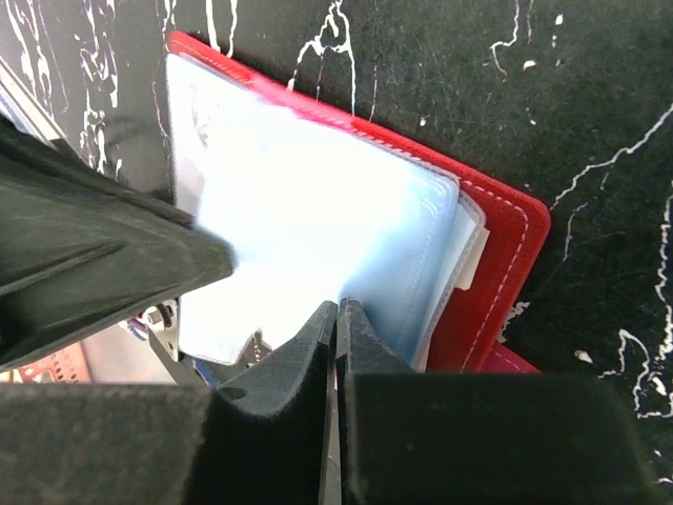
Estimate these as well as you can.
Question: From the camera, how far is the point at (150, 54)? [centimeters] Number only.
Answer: 20.5

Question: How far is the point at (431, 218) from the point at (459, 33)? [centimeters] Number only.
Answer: 4.1

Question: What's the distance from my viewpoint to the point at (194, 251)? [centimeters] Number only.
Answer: 15.5

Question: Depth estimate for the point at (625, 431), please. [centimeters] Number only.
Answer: 3.1

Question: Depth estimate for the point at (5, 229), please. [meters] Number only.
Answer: 0.136

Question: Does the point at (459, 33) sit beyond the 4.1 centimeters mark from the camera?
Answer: yes

